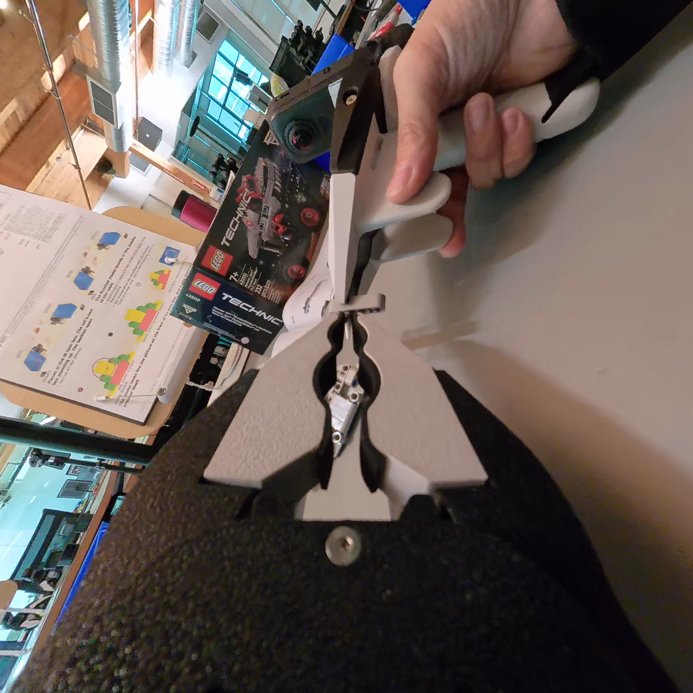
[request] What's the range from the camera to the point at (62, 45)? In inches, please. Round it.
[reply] 136 in.
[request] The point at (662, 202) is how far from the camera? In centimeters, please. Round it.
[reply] 12 cm.
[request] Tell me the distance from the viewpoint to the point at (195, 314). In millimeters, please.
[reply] 401 mm.
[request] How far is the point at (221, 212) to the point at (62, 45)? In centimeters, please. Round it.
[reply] 559 cm.
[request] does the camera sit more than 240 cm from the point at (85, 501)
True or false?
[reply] True.
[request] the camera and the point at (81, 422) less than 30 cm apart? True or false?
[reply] False.
